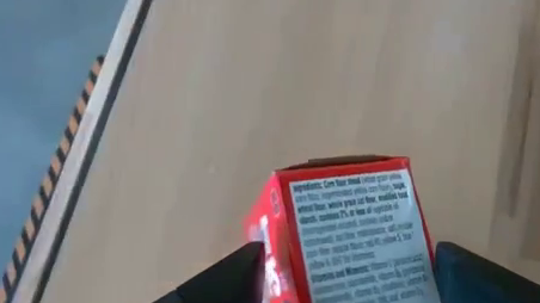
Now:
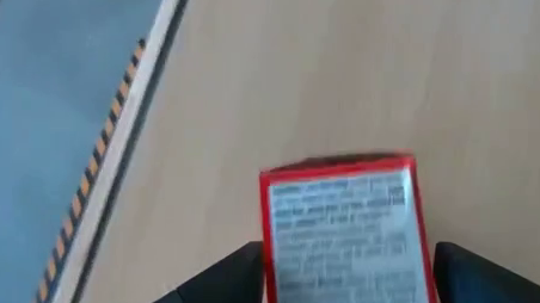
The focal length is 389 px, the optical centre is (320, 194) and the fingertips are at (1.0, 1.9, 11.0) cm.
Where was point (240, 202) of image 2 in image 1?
[203, 214]
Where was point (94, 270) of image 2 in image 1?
[54, 275]
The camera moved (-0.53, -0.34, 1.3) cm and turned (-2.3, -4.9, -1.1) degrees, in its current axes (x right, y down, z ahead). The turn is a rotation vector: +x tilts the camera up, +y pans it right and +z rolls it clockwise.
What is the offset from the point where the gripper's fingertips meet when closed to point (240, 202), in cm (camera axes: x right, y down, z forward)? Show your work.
Match in image 1: (203, 214)
Lens distortion: small
Corrected for the turn = (203, 214) rotated by (2.3, 4.9, 1.1) degrees = (238, 196)
Shift in y = 196 − 202 = -6 px, too small to triangulate
Depth ≈ 17.5 cm
Right of the camera = (x − centre x) × depth / focal length = (240 − 320) × 17.5 / 389 = -3.6 cm
Down from the camera = (y − centre y) × depth / focal length = (202 − 194) × 17.5 / 389 = 0.4 cm
From the fingertips = (right, down, depth) − fingertips = (-3.6, 0.4, 17.5) − (1.0, 1.9, 11.0) = (-4.6, -1.5, 6.5) cm
Would closing now pinch that exact spot? no
